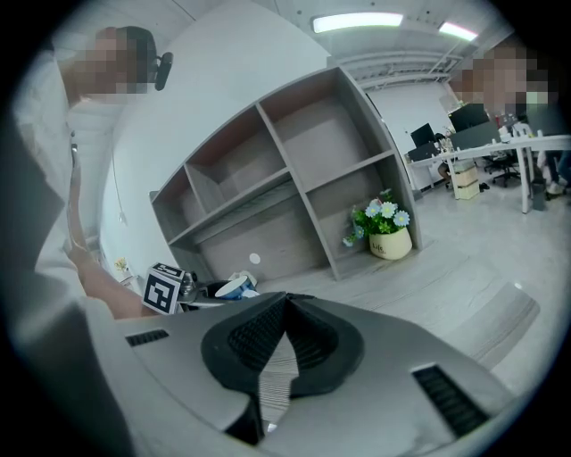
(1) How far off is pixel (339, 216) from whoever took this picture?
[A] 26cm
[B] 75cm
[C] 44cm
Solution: [C] 44cm
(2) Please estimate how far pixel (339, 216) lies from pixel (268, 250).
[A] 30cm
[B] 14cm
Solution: [A] 30cm
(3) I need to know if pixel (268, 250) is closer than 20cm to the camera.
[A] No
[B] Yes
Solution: [A] No
